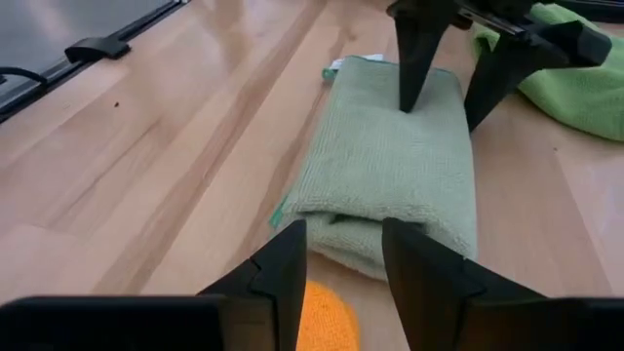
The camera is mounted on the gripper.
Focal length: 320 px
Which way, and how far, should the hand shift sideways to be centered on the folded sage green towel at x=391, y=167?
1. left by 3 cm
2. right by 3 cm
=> 2.
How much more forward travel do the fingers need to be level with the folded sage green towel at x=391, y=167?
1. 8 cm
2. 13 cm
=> 1.
